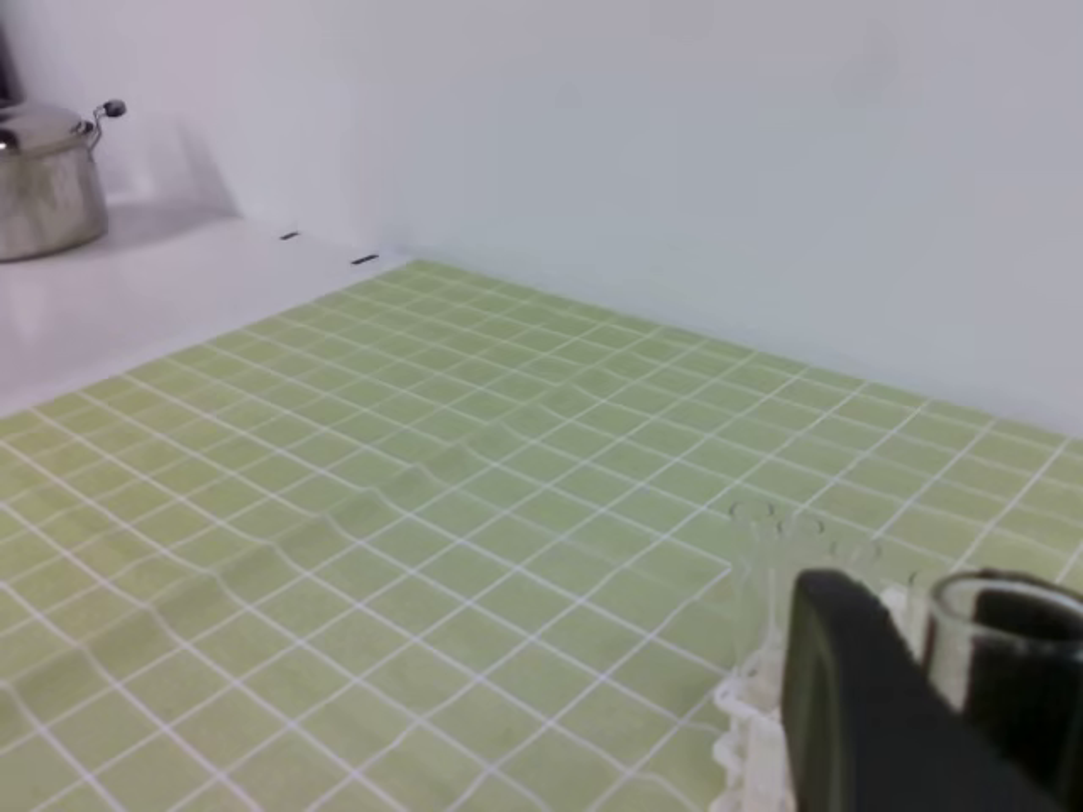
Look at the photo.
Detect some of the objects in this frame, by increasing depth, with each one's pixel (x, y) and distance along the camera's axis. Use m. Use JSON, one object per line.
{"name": "clear glass tube", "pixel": [862, 560], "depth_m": 0.574}
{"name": "green checkered tablecloth", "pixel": [420, 537], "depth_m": 0.618}
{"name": "stainless steel pot", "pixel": [51, 195], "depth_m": 1.140}

